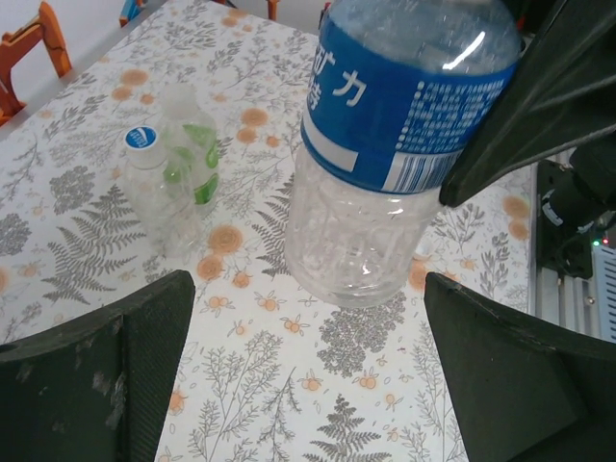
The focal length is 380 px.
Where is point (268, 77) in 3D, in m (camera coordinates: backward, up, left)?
(-0.623, 0.256, 0.060)

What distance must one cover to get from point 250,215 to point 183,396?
8.62 inches

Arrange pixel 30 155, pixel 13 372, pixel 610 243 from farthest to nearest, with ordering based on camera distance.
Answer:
pixel 610 243
pixel 30 155
pixel 13 372

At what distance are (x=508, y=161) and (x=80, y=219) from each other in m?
0.462

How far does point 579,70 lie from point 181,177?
12.51 inches

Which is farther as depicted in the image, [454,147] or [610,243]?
[610,243]

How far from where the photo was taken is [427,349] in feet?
1.352

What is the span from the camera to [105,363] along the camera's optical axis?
87 millimetres

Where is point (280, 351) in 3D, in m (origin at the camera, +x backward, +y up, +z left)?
(-0.393, -0.125, 0.025)

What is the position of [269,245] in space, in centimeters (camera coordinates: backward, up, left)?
(-45.7, -1.7, 4.2)

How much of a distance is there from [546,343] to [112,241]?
1.474 feet

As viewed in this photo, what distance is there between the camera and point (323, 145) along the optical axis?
12.5cm

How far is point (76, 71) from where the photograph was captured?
1.933 ft

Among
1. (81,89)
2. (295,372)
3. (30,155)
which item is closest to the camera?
(295,372)

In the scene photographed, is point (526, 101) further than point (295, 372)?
No

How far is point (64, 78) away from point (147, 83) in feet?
0.432

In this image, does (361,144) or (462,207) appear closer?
(361,144)

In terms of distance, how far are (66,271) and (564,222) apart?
2.054 feet

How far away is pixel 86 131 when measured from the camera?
51.7 centimetres

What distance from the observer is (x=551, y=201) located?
520 millimetres

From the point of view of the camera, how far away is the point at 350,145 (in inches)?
4.68

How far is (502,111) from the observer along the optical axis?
0.110 m

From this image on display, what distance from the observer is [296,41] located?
0.686 meters
